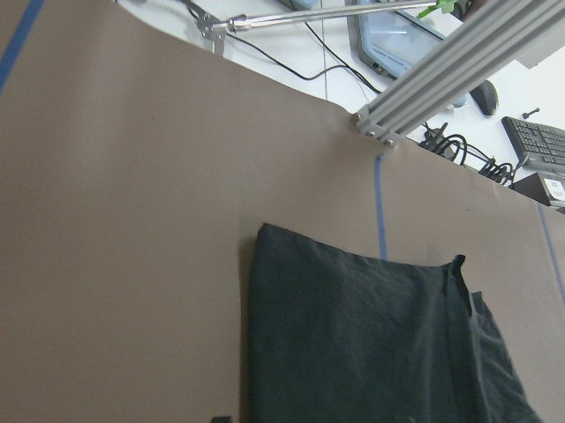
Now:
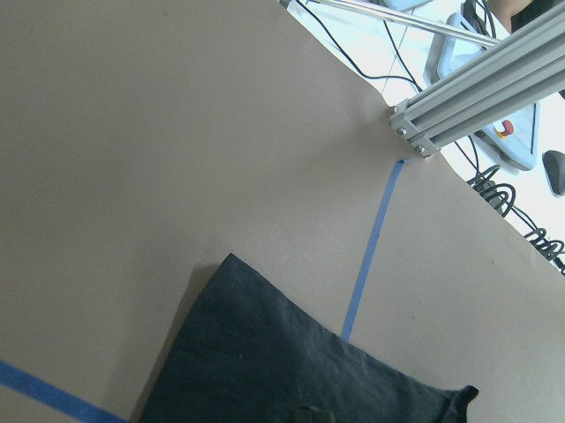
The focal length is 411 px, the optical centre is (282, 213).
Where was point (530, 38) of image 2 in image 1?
[461, 42]
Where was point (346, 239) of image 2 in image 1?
[366, 246]
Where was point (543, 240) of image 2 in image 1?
[494, 165]
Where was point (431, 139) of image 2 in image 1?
[396, 132]
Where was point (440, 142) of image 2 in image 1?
[404, 132]
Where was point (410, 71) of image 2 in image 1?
[341, 57]
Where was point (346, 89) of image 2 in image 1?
[315, 115]
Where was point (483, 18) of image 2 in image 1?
out of view
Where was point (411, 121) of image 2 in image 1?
[377, 123]
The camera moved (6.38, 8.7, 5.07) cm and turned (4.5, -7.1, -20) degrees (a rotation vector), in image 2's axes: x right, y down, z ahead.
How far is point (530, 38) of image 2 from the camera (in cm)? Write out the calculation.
Match in image 1: (461, 42)
Lens distortion: small
With the camera's turn undone = (461, 42) rotated by (-4.5, 7.1, 20) degrees = (565, 150)
Parallax in y = 150 - 38 = 112 px
Pixels from centre = 150 - 213 = -63 px
Depth = (focal length · move down - pixels from centre · move ahead) / parallax = (411 · 8.7 - (-63) · 5.07) / 112 = (3575.7 - (-319.41)) / 112 = 3895.11 / 112 = 34.8 cm
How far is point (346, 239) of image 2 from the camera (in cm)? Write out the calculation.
Match in image 1: (366, 246)
Lens distortion: small
With the camera's turn undone = (366, 246) rotated by (-4.5, 7.1, 20) degrees = (398, 317)
Parallax in y = 317 - 239 = 78 px
Pixels from centre = 317 - 213 = 104 px
Depth = (focal length · move down - pixels from centre · move ahead) / parallax = (411 · 8.7 - 104 · 5.07) / 78 = (3575.7 - 527.28) / 78 = 3048.42 / 78 = 39.1 cm
